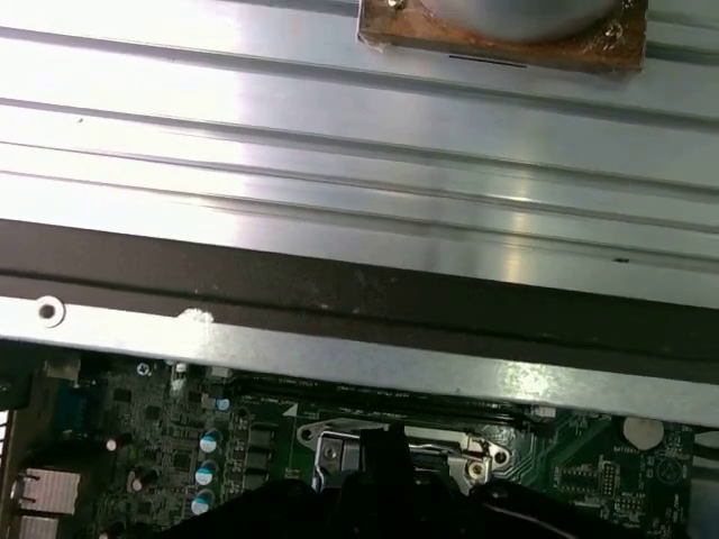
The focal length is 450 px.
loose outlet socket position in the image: not visible
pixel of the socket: column 338, row 449
